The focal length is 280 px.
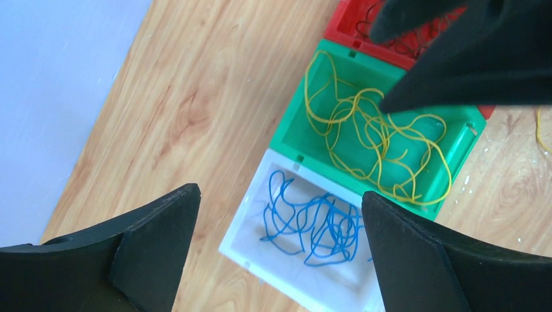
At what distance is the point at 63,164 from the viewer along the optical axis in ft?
1.398

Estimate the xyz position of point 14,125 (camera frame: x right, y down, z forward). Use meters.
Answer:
(-0.331, -0.042, 0.346)

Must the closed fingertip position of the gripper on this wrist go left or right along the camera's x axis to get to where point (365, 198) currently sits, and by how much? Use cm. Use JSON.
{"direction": "right", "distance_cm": 4.3}

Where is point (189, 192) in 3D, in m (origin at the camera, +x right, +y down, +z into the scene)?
(-0.045, 0.017, 0.137)

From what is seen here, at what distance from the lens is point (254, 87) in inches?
14.75

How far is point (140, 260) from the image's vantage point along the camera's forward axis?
90mm

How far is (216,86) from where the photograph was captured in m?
0.389

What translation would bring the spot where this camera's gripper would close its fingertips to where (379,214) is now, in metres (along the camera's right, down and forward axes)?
(0.044, 0.005, -0.028)

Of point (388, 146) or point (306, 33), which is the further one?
point (306, 33)

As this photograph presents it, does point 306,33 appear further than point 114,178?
No

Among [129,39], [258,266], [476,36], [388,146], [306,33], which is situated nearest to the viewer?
[476,36]

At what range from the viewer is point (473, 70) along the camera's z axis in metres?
0.117

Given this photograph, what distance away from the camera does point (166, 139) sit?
40.5 cm

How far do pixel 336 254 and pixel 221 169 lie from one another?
18.4 centimetres

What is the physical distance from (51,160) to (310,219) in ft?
1.265

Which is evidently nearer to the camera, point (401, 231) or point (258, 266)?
point (401, 231)

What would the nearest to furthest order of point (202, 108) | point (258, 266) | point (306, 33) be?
1. point (258, 266)
2. point (306, 33)
3. point (202, 108)

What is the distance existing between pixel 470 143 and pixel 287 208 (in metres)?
0.209

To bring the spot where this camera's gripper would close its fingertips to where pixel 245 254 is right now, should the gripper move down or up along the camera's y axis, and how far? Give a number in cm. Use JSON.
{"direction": "down", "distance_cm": 8.1}

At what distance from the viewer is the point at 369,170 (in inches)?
13.02

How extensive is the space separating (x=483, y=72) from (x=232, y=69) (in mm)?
318

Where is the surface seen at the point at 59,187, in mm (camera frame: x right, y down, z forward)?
(-350, 45, 439)

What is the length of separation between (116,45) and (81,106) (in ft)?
0.340

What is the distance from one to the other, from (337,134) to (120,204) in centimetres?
33.4

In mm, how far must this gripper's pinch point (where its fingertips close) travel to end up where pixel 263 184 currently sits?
144

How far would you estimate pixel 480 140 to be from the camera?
1.005 feet

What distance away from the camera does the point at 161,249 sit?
0.106m
